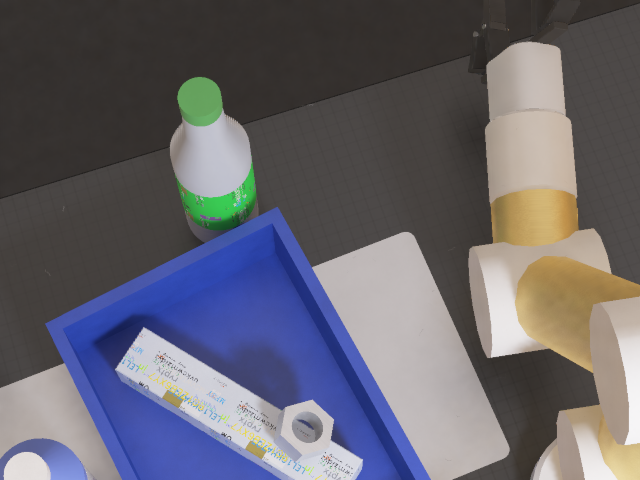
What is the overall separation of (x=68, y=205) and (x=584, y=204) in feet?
1.412

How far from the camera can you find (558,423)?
104.5 centimetres

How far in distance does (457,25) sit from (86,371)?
3.161 ft

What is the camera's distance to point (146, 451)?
3.904ft

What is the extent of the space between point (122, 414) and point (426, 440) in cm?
24.2

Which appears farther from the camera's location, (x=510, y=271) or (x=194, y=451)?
(x=194, y=451)

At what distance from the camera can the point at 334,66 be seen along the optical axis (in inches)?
78.65

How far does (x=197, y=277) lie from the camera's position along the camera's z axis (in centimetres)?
120.0

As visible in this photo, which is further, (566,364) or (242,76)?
(242,76)

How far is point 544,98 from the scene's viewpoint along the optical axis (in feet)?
3.677

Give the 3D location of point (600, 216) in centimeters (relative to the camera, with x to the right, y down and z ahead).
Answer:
(23.3, -2.0, 125.5)

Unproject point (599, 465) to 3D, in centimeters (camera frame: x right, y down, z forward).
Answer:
(18.2, 14.7, 98.2)

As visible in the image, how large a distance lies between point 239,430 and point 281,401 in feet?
0.195

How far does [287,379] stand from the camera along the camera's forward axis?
3.964 ft

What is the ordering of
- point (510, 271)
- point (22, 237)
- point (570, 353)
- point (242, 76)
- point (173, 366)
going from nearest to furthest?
1. point (570, 353)
2. point (510, 271)
3. point (173, 366)
4. point (22, 237)
5. point (242, 76)

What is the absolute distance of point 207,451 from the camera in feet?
3.903

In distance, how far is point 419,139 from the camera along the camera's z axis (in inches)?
50.34
